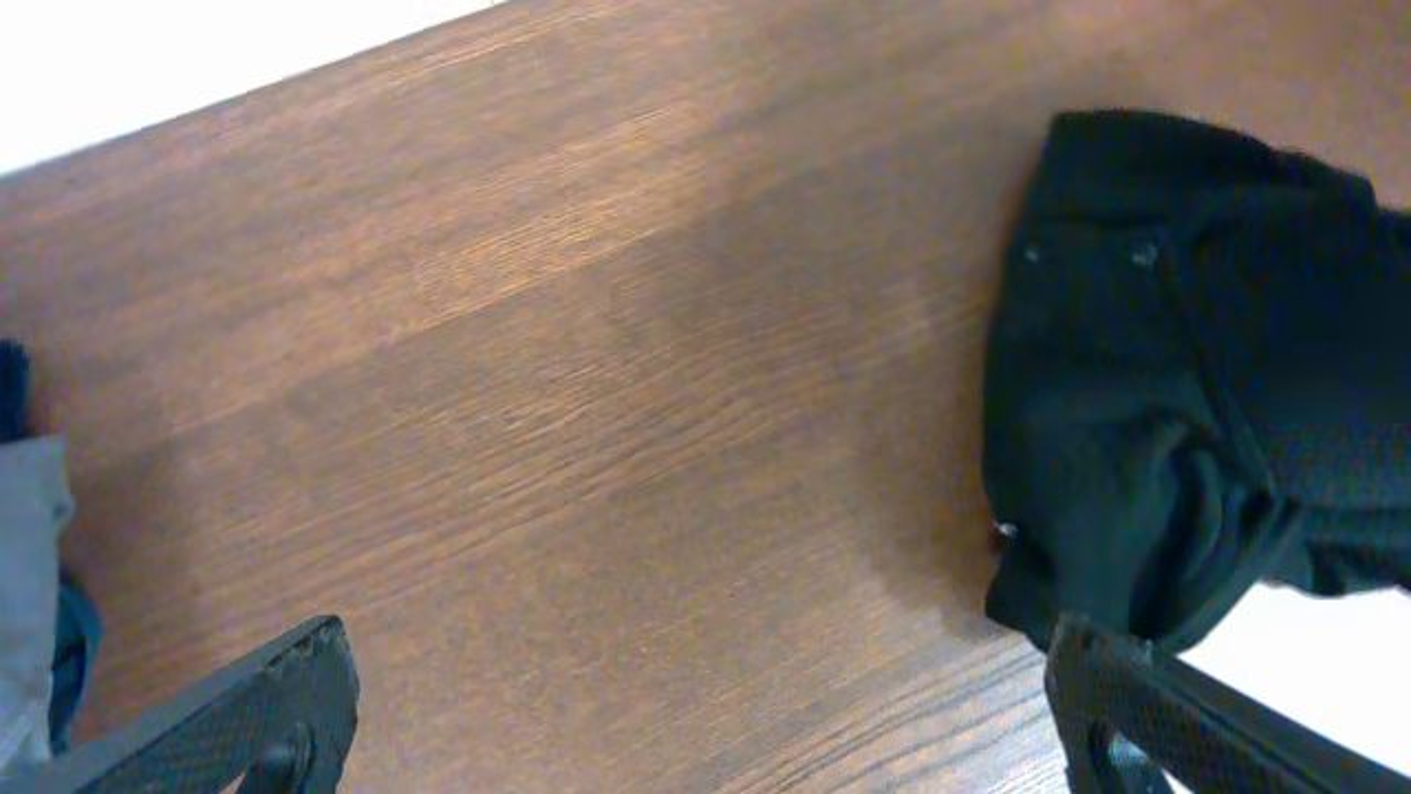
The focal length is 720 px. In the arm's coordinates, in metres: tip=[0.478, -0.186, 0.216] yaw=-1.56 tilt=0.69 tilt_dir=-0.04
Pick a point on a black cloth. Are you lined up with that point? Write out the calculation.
Black cloth: at (1198, 356)
Going straight down, the gripper lands at: (679, 592)
Offset right in the image ≈ 0.197 m
Offset up in the image ≈ 0.092 m
Image right, in the arm's axes = (cos(yaw), sin(yaw)) = (cos(-1.56), sin(-1.56)) = (0.011, -1.000)
Image up, in the arm's axes = (-sin(yaw), cos(yaw)) = (1.000, 0.011)
Move = offset right × image right + offset up × image up = 0.197 × (0.011, -1.000) + 0.092 × (1.000, 0.011) = (0.094, -0.196) m
Target = tip + move = (0.478, -0.186) + (0.094, -0.196) = (0.572, -0.382) m
Length of the move = √(0.094² + (-0.196)²) = 0.217 m
Lined up (within 0.02 m)? 0.217 ≥ 0.02, so no
